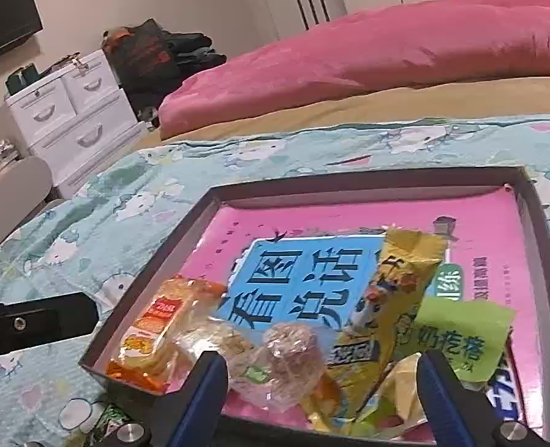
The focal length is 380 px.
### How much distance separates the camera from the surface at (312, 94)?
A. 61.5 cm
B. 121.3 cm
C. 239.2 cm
A

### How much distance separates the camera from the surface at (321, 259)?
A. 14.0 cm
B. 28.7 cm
B

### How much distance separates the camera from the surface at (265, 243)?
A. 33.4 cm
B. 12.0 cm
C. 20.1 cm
A

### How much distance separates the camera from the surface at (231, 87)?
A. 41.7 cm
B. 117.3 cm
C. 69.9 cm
C

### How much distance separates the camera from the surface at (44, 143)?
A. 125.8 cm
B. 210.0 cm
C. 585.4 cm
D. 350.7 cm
A

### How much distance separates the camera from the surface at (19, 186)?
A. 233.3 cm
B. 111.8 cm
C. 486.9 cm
B

